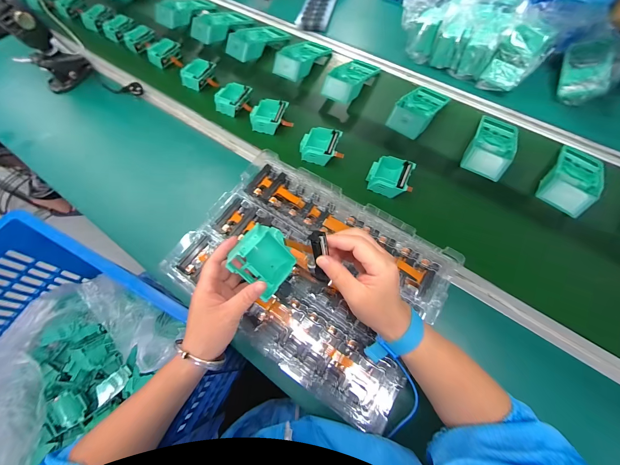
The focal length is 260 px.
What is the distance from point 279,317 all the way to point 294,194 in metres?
0.214

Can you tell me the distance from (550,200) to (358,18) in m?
1.008

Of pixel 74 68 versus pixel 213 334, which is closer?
pixel 213 334

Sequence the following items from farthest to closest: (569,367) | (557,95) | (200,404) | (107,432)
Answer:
(557,95), (200,404), (569,367), (107,432)

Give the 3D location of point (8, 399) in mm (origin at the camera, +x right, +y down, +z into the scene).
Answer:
(-584, 324, 506)

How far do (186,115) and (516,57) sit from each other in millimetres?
834

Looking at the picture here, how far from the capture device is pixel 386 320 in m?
0.276

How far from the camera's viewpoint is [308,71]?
70.8 cm

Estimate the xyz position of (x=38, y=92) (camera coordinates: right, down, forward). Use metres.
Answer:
(-0.763, -0.394, 0.735)

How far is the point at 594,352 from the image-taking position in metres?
0.400

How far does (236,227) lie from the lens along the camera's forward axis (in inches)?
17.04

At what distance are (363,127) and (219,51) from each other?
0.531 meters

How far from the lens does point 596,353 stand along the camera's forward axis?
15.75 inches

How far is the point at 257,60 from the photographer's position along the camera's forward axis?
2.478 feet

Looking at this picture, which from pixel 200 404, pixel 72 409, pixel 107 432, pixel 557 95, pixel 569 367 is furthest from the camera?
pixel 557 95

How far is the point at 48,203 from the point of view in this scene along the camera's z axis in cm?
136.9

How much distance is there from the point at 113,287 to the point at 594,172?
105.6 centimetres

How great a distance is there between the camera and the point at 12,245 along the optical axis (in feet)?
1.625

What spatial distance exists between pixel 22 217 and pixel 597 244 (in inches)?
45.94

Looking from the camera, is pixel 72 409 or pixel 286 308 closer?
pixel 286 308

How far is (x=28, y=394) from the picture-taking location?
0.515m

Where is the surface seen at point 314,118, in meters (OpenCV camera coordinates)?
(0.011, -0.288, 0.661)

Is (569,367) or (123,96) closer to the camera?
(569,367)
